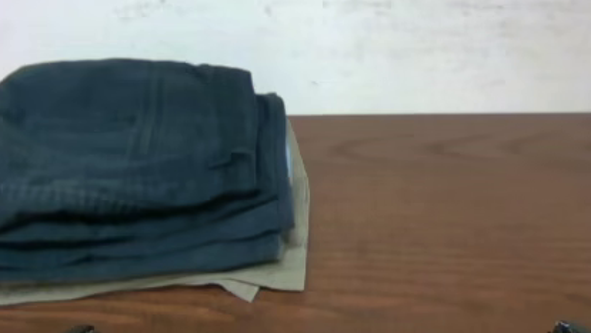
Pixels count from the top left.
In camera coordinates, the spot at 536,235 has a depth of 39 centimetres.
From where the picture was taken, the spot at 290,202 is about 36 centimetres away.
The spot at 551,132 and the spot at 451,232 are 27 centimetres apart.
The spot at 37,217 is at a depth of 30 centimetres.
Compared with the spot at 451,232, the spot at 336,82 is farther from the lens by 20 centimetres.
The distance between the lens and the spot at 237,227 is 34 centimetres.
